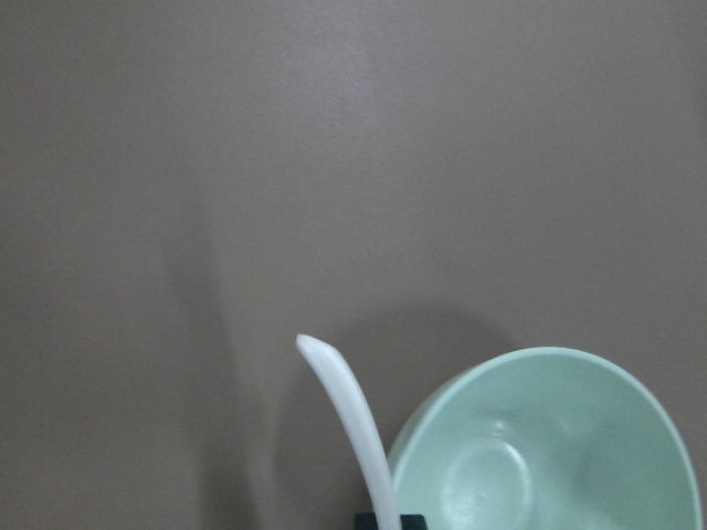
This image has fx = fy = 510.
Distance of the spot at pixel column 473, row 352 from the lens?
About 0.249 metres
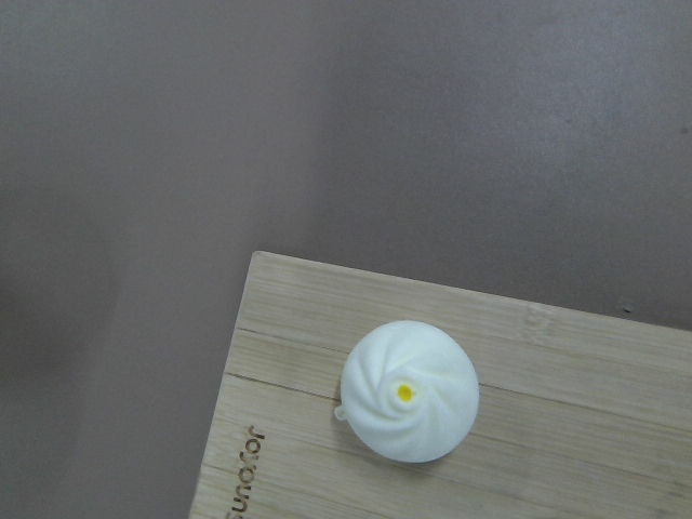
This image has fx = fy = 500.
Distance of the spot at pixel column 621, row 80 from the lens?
About 0.259 metres
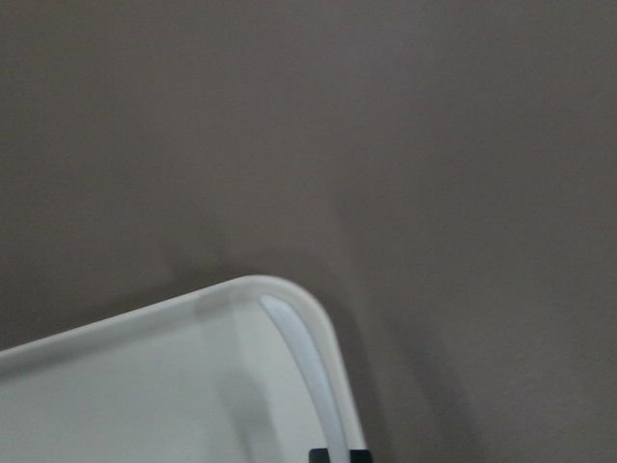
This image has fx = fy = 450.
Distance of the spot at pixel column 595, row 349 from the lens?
About 0.189 metres
